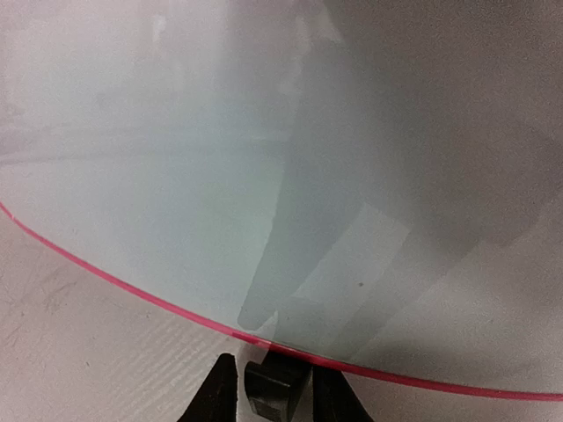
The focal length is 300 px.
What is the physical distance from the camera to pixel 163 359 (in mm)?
107

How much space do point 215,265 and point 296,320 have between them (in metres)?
0.039

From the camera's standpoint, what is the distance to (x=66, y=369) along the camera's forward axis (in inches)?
4.41

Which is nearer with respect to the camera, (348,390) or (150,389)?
(348,390)

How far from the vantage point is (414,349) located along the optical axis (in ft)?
0.299

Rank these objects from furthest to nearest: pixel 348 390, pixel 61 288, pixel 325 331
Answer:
pixel 61 288 → pixel 325 331 → pixel 348 390

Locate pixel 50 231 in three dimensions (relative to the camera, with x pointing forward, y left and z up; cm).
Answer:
(14.4, 13.1, -1.2)

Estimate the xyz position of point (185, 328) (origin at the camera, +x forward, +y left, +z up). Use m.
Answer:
(0.111, 0.036, -0.046)

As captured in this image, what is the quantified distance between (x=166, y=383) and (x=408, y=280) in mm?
100

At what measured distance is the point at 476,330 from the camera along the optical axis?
0.282 ft

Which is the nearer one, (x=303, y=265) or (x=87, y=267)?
(x=303, y=265)

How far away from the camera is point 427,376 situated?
0.088 m

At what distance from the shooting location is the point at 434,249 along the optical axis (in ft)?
0.300

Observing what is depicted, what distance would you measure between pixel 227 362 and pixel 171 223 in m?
0.067

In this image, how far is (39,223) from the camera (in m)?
0.148

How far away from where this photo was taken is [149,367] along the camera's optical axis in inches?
4.21

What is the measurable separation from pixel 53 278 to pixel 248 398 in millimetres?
125
